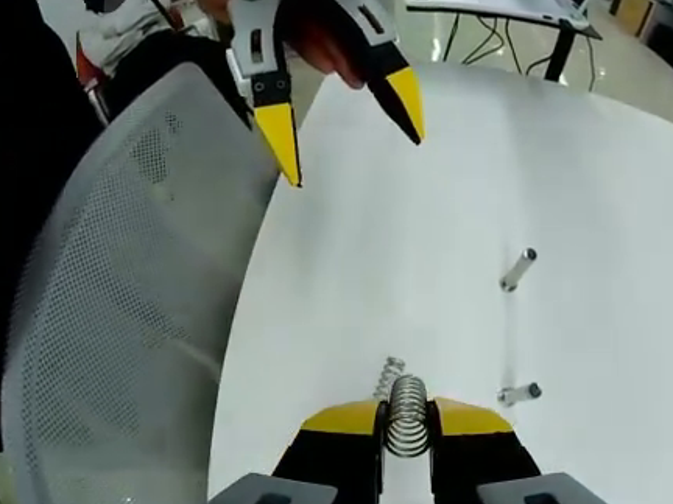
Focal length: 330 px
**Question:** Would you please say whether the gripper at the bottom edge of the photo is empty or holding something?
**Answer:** It is holding something, a coiled metal spring.

**Question:** Give an estimate of the distance between the held spring @ (407, 434) and the point at (150, 142). I need it in millimetres. Just the number.
**Answer:** 298

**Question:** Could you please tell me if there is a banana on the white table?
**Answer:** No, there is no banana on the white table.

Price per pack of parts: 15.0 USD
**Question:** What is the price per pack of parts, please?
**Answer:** 15.0 USD

**Question:** Depth-wise, which is further back, the point at (284, 249) or the point at (465, 42)?
**Answer:** point at (465, 42)

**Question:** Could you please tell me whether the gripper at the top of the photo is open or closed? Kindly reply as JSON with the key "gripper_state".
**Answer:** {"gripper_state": "open"}

**Question:** Looking at this photo, is the held spring @ (407, 434) farther from the camera than the point at (433, 377)?
**Answer:** no

